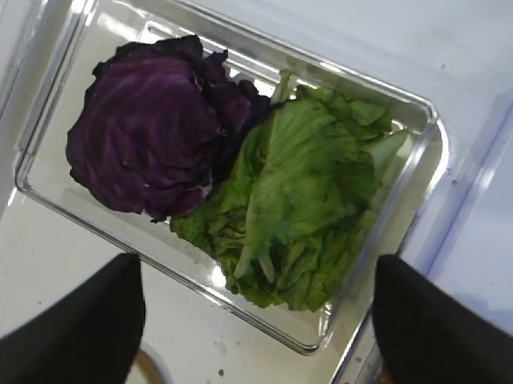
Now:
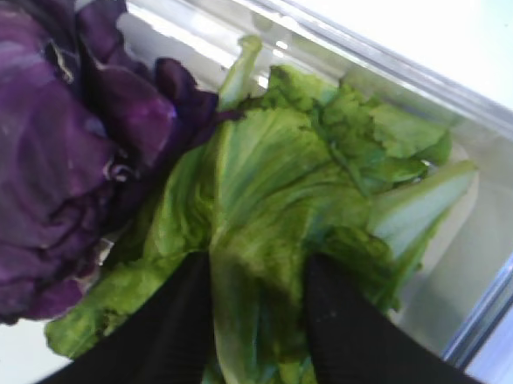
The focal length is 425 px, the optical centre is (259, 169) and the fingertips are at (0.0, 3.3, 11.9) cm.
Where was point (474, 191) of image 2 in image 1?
[407, 144]
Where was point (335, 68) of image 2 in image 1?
[330, 84]
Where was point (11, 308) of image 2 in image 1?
[169, 202]
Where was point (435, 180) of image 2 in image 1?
[387, 137]
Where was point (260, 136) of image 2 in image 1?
[293, 115]
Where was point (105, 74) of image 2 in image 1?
[214, 89]
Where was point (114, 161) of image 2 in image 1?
[221, 126]
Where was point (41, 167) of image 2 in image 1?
[189, 128]
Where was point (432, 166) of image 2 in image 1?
[384, 132]
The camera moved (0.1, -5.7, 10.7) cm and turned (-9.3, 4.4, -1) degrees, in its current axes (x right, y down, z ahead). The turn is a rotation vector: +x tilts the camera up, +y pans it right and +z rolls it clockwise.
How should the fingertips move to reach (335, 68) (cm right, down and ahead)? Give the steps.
In image 1: (330, 84)
Lens distortion: small
Corrected for the turn = (330, 84) rotated by (9.3, -4.4, 1) degrees = (301, 11)
Disparity in y = 11 − 68 = -57 px
Pixels from centre = 11 − 169 = -158 px
Depth = (focal length × move down − pixels from centre × move ahead) / disparity = (425 × (-5.7) − (-158) × 10.7) / (-57) = (-2422.5 − (-1690.6)) / (-57) = -731.9 / (-57) = 12.8 cm
Right of the camera = (x − centre x) × depth / focal length = (335 − 259) × 12.8 / 425 = 2.3 cm
Down from the camera = (y − centre y) × depth / focal length = (68 − 169) × 12.8 / 425 = -3.0 cm
From the fingertips = (right, down, depth) − fingertips = (2.3, -3.0, 12.8) − (0.0, 3.3, 11.9) = (2.3, -6.3, 0.9) cm
Between the fingers? no
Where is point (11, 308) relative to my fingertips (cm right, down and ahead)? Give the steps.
In image 1: (169, 202)
Lens distortion: small
Corrected for the turn = (169, 202) rotated by (9.3, -4.4, 1) degrees = (134, 131)
Disparity in y = 131 − 308 = -177 px
Pixels from centre = 131 − 169 = -38 px
Depth = (focal length × move down − pixels from centre × move ahead) / disparity = (425 × (-5.7) − (-38) × 10.7) / (-177) = (-2422.5 − (-406.6)) / (-177) = -2015.9 / (-177) = 11.4 cm
Right of the camera = (x − centre x) × depth / focal length = (11 − 259) × 11.4 / 425 = -6.7 cm
Down from the camera = (y − centre y) × depth / focal length = (308 − 169) × 11.4 / 425 = 3.7 cm
From the fingertips = (right, down, depth) − fingertips = (-6.7, 3.7, 11.4) − (0.0, 3.3, 11.9) = (-6.7, 0.4, -0.5) cm
Between the fingers? no
